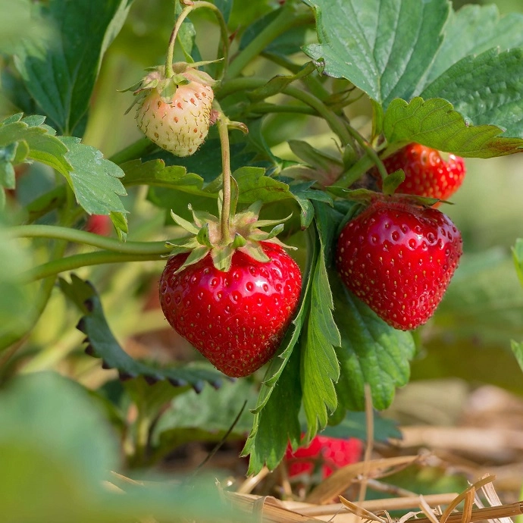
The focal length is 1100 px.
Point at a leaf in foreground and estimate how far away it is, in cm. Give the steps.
Location: (319, 336)
Endpoints: (310, 439), (324, 205)
Apparent size = √((324 − 310)² + (439 − 205)²) = 234 px
Actual size ≈ 5.5 cm
Distance from the camera = focal length × actual size / apparent size = 1100 × 5.5 / 234 = 25.9 cm
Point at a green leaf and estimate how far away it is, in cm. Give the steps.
Location: (285, 386)
Endpoints: (255, 473), (314, 227)
Apparent size = √((314 − 255)² + (473 − 227)²) = 253 px
Actual size ≈ 6.3 cm
Distance from the camera = focal length × actual size / apparent size = 1100 × 6.3 / 253 = 27.4 cm
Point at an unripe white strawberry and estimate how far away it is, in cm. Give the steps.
Location: (175, 108)
Endpoints: (174, 64), (176, 155)
Apparent size = √((176 − 174)² + (155 − 64)²) = 91 px
Actual size ≈ 2.1 cm
Distance from the camera = focal length × actual size / apparent size = 1100 × 2.1 / 91 = 25.4 cm
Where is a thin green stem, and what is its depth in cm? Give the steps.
Location: (89, 239)
Endpoints: (10, 228), (168, 251)
Apparent size = √((168 − 10)² + (251 − 228)²) = 160 px
Actual size ≈ 3.9 cm
Distance from the camera = focal length × actual size / apparent size = 1100 × 3.9 / 160 = 26.8 cm
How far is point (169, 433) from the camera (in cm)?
36.0
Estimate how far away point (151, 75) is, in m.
0.26
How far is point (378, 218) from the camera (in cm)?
27.7
